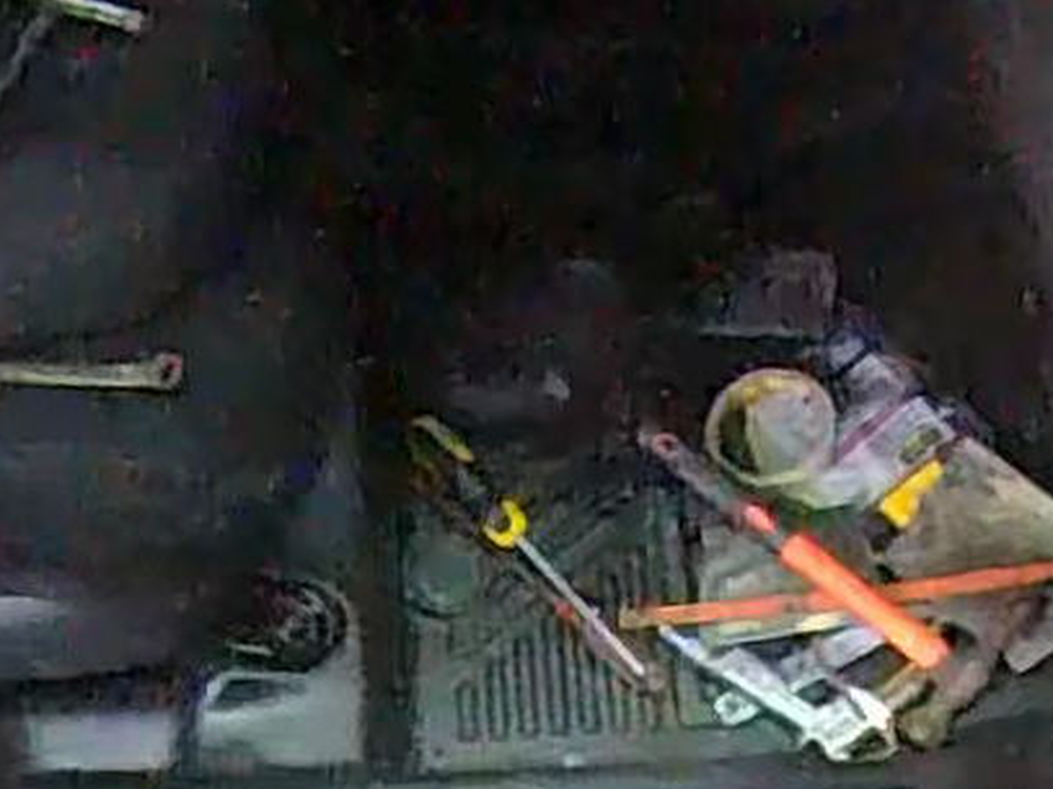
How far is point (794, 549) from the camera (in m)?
1.04
